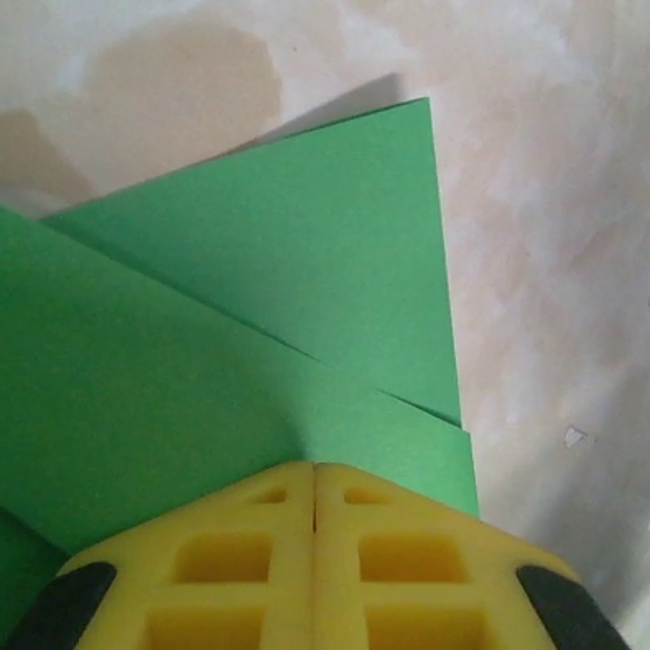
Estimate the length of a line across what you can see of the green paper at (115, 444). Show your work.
Real size ≈ 2.9 cm
Endpoints: (64, 550), (186, 298)
Size in pixels = √((186 - 64)² + (550 - 298)²) = 280 px
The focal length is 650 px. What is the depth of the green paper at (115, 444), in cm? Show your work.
Distance from the camera = focal length · real size / size in pixels = 650 · 2.9 / 280 = 6.7 cm
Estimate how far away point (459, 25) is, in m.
0.10
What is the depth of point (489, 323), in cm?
12.4
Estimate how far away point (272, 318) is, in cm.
8.5
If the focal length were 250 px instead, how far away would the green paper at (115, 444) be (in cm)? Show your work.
Distance from the camera = focal length · real size / size in pixels = 250 · 2.9 / 280 = 2.6 cm
